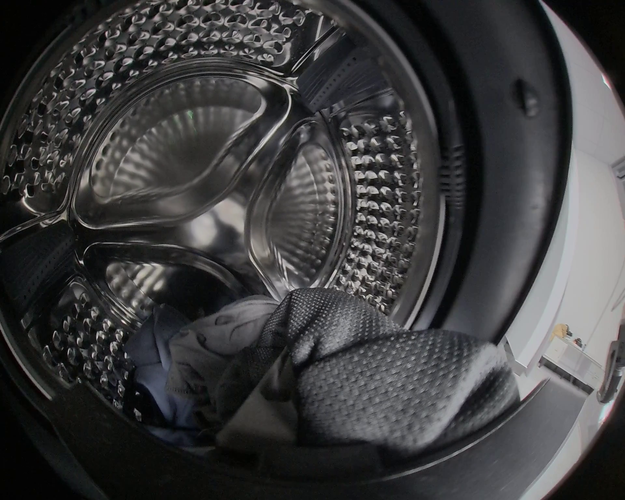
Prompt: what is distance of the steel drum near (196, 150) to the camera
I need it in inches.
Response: 6.9 inches

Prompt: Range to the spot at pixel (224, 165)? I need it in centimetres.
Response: 19.4 centimetres

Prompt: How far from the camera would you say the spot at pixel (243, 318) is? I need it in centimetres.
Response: 17.1 centimetres

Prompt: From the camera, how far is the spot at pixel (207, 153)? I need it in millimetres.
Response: 182 millimetres

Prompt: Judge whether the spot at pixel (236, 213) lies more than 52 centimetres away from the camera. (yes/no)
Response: No

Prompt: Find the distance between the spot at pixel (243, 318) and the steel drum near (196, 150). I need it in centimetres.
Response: 22.0 centimetres

